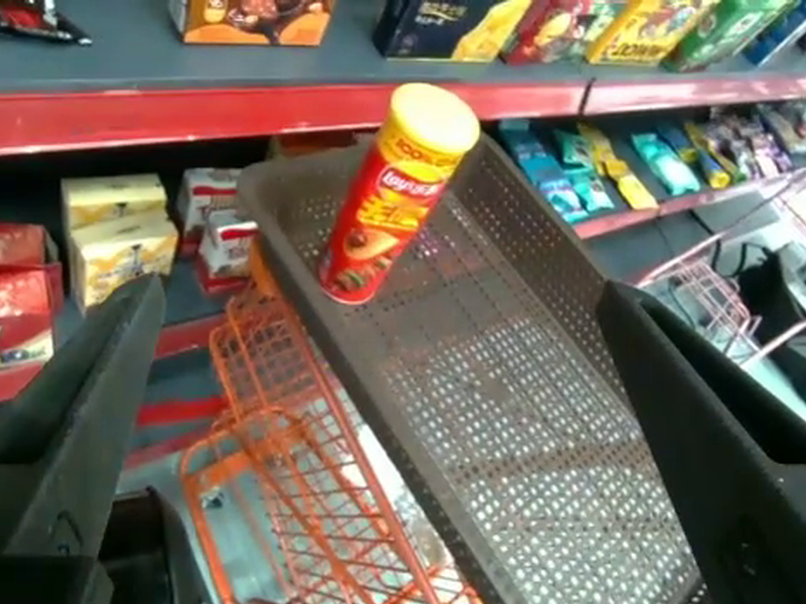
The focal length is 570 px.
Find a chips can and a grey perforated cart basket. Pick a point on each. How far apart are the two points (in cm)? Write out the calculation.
Chips can: at (426, 139), depth ≈ 39.6 cm
Grey perforated cart basket: at (469, 357), depth ≈ 58.6 cm
Offset across the image ≈ 18.3 cm
Depth offset = 58.6 − 39.6 = 19.0 cm
Distance = √(offset across the image² + depth offset²) = √(18.3² + 19.0²) = 26.4 cm
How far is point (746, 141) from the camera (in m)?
1.79
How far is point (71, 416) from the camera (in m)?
0.08
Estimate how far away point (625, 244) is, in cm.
198.0
